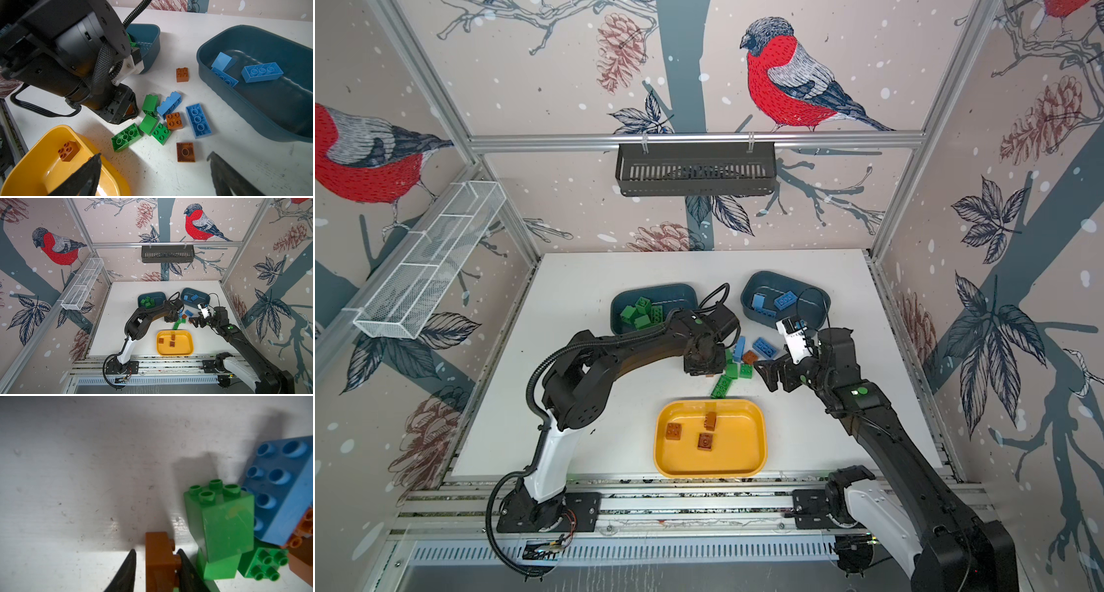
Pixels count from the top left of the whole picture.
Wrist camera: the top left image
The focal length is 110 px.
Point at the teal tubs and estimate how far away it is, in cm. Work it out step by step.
Location: (271, 110)
Edges: (254, 26), (254, 129)
Span in the image = 129 - 26 = 103 px
Real span ≈ 22.0 cm
Depth = focal length · real span / span in the image = 110 · 22.0 / 103 = 23.5 cm
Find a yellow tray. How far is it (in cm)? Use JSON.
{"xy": [42, 169], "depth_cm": 26.1}
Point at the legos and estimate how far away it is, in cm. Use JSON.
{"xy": [198, 120], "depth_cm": 24.0}
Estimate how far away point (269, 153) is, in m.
0.20
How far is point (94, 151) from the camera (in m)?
0.22
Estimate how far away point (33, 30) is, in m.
0.09
